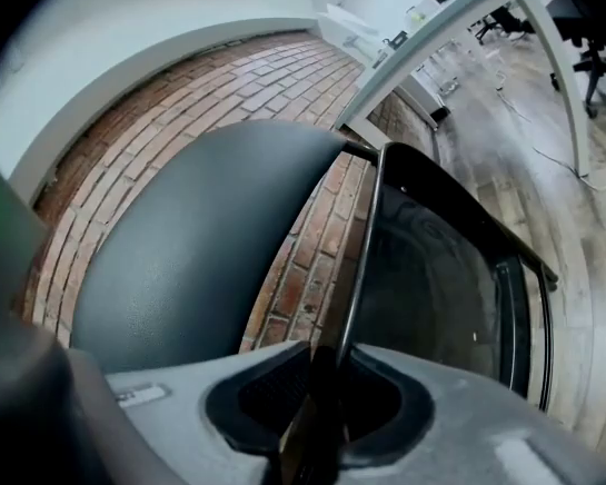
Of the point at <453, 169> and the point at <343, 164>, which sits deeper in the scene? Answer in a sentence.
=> Between the point at <453, 169> and the point at <343, 164>, the more distant from the lens is the point at <453, 169>.
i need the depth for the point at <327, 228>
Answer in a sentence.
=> The z-distance from the camera to the point at <327, 228> is 44.4 centimeters.
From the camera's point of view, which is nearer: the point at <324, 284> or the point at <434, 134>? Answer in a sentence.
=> Of the point at <324, 284> and the point at <434, 134>, the camera is closer to the point at <324, 284>.
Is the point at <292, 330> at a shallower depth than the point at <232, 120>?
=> yes
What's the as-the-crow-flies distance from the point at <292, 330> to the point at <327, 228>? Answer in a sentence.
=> The 3D distance between the point at <292, 330> and the point at <327, 228> comes to 27.0 centimeters.
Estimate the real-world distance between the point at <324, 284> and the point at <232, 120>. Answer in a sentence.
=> The 3D distance between the point at <324, 284> and the point at <232, 120> comes to 53.0 centimeters.
